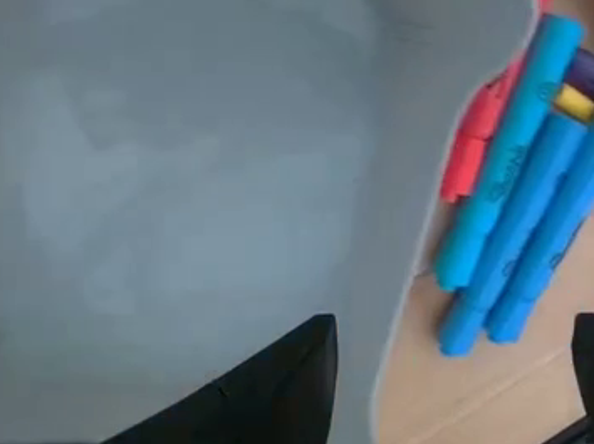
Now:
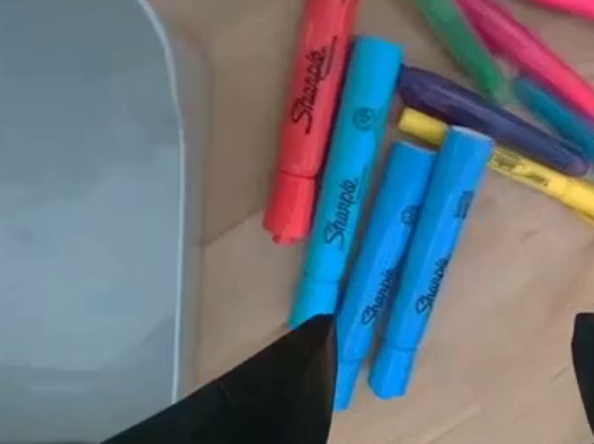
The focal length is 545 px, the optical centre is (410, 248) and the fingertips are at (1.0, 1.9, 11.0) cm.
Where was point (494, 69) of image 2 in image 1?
out of view
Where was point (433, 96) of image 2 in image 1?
[590, 76]
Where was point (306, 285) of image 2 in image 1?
[457, 238]
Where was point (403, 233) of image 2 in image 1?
[548, 197]
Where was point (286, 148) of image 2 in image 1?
[474, 112]
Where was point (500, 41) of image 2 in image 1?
out of view
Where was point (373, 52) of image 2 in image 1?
[563, 31]
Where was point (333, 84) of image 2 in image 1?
[520, 57]
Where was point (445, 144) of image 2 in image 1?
out of view
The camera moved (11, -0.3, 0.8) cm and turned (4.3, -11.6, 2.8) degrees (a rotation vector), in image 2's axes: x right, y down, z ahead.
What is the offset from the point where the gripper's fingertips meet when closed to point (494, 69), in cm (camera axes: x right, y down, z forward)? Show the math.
Match in image 1: out of view, so can't triangulate
Estimated depth ≈ 20.6 cm
Right of the camera = (x - centre x) × depth / focal length = (494 - 410) × 20.6 / 545 = 3.2 cm
Down from the camera = (y - centre y) × depth / focal length = (69 - 248) × 20.6 / 545 = -6.8 cm
Offset = (right, down, depth) - fingertips = (3.2, -6.8, 20.6) - (1.0, 1.9, 11.0) = (2.2, -8.7, 9.6) cm
Between the fingers? no
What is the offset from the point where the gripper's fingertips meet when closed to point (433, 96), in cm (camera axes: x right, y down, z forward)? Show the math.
Match in image 1: (590, 76)
Lens distortion: small
Corrected for the turn = (590, 76) rotated by (-4.3, 11.6, -2.8) degrees = (709, 95)
Disparity in x = 709 - 433 = 276 px
Pixels from centre = 709 - 410 = 299 px
Depth = (focal length × move right - pixels from centre × move ahead) / disparity = (545 × 11 - 299 × 0.8) / 276 = (5995 - 239.2) / 276 = 5755.8 / 276 = 20.9 cm
Right of the camera = (x - centre x) × depth / focal length = (433 - 410) × 20.9 / 545 = 0.9 cm
Down from the camera = (y - centre y) × depth / focal length = (96 - 248) × 20.9 / 545 = -5.8 cm
Offset = (right, down, depth) - fingertips = (0.9, -5.8, 20.9) - (1.0, 1.9, 11.0) = (-0.1, -7.7, 9.9) cm
Between the fingers? no
